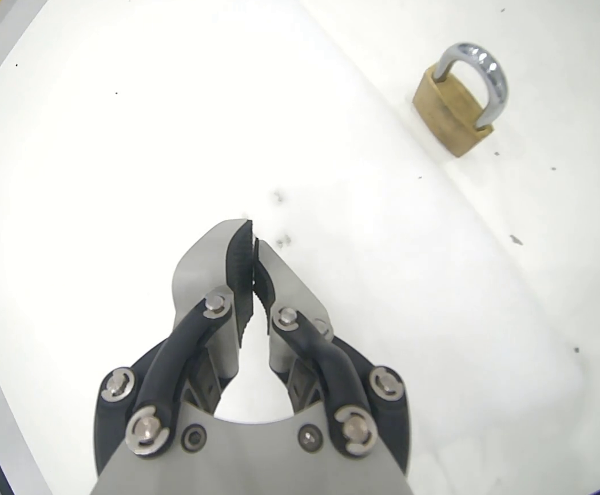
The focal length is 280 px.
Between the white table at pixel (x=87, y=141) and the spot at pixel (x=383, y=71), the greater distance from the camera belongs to the white table at pixel (x=87, y=141).
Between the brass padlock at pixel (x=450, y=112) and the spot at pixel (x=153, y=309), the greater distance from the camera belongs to the spot at pixel (x=153, y=309).
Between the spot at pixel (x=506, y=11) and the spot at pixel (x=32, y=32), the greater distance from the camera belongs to the spot at pixel (x=32, y=32).
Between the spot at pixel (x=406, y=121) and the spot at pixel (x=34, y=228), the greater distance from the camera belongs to the spot at pixel (x=34, y=228).
